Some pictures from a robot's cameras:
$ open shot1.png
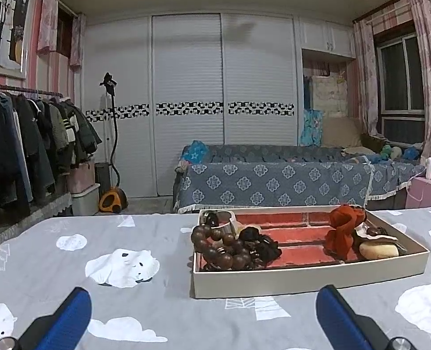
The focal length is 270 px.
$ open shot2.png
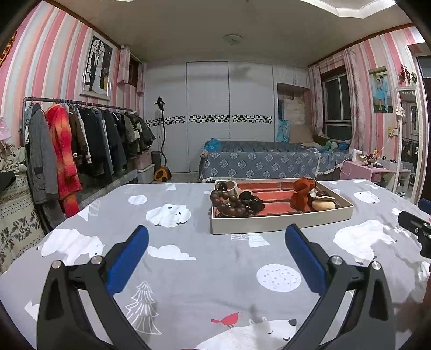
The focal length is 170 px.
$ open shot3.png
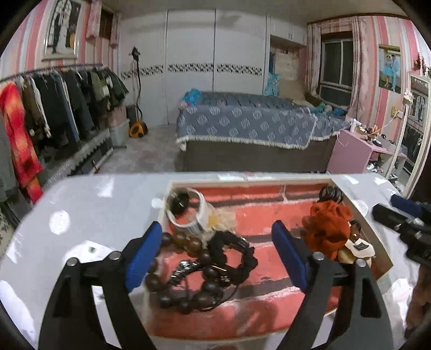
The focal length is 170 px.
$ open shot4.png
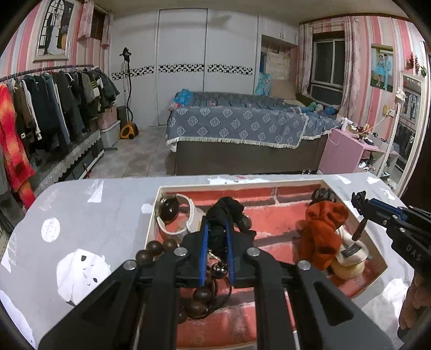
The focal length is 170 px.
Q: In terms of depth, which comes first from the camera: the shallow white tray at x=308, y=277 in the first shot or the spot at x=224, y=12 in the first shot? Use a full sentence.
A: Of the shallow white tray at x=308, y=277 in the first shot and the spot at x=224, y=12 in the first shot, the one in front from the camera's view is the shallow white tray at x=308, y=277 in the first shot.
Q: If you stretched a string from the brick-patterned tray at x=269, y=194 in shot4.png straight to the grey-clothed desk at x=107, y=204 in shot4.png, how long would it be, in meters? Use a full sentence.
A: As the crow flies, the brick-patterned tray at x=269, y=194 in shot4.png to the grey-clothed desk at x=107, y=204 in shot4.png is 0.31 meters.
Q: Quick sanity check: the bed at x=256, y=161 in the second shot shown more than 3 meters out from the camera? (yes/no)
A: No.
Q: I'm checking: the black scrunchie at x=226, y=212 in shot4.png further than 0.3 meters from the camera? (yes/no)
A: No.
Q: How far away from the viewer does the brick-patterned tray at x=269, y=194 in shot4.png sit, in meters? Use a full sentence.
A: From the lens, the brick-patterned tray at x=269, y=194 in shot4.png is about 0.30 meters away.
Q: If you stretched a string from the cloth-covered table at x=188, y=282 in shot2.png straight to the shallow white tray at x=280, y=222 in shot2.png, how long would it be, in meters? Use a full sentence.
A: The distance separating the cloth-covered table at x=188, y=282 in shot2.png and the shallow white tray at x=280, y=222 in shot2.png is roughly 0.20 meters.
